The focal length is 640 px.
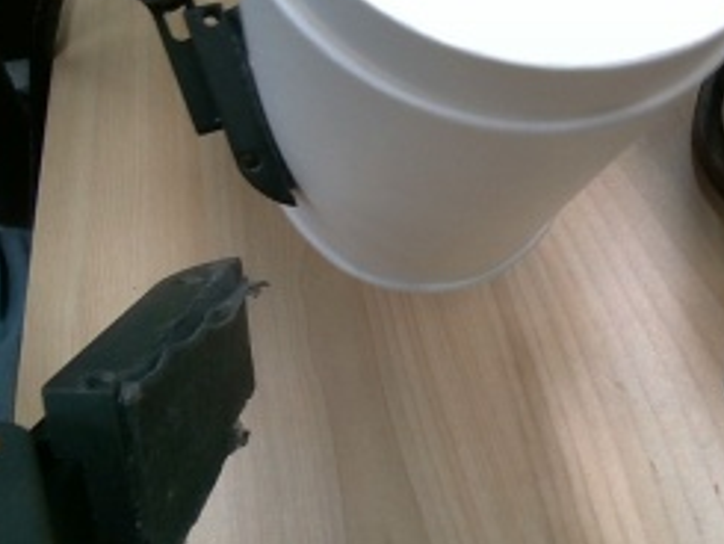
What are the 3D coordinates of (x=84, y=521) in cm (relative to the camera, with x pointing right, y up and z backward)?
(-2.8, -2.6, -7.0)

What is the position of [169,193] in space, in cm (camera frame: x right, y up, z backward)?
(-8.1, 3.4, -28.7)

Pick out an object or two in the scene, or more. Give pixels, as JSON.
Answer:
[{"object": "cup", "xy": [465, 96]}]

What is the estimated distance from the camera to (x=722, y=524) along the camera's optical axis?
164 mm

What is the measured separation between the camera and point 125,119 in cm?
32.0

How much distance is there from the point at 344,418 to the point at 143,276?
0.108m

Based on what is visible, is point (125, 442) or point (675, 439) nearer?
point (125, 442)

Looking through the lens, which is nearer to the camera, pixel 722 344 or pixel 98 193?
pixel 722 344

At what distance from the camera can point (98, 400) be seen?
6.7 centimetres

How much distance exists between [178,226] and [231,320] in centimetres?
19.9

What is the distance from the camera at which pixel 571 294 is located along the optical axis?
21.0 cm

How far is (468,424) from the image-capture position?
0.652 ft

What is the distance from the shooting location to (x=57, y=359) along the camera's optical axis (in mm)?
259

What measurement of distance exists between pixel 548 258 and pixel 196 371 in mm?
164

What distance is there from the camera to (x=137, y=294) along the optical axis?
264 mm

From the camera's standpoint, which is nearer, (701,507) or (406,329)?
(701,507)

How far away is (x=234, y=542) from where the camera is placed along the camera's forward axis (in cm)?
20.3

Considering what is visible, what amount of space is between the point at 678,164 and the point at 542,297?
7.3 centimetres
